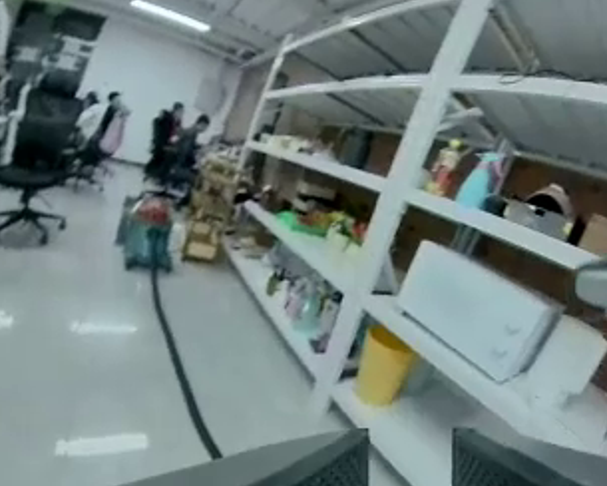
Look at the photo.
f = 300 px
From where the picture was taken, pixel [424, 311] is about 90 centimetres away.
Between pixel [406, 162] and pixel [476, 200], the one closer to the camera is pixel [476, 200].
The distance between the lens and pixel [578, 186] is 98 centimetres.
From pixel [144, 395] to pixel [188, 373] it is 23 centimetres.
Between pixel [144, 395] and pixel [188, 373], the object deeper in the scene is pixel [188, 373].
